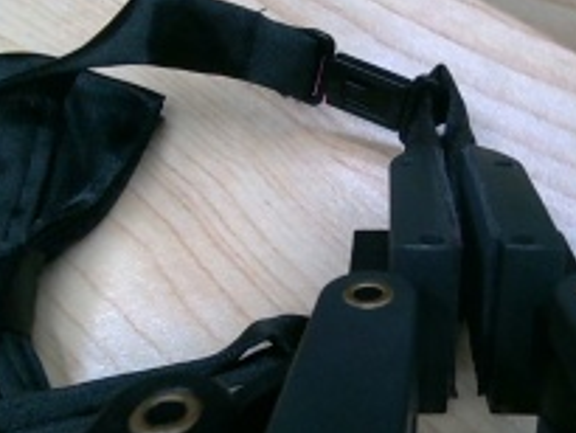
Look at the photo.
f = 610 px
the surface at (245, 111) depth (from camera) = 5 inches
depth reading for the surface at (51, 243) = 5 inches
the surface at (4, 192) camera distance = 5 inches
the surface at (293, 217) depth = 5 inches
the surface at (380, 7) distance from lens = 5 inches
sensor-to-surface at (116, 274) distance = 5 inches
the surface at (139, 220) depth (from camera) = 5 inches
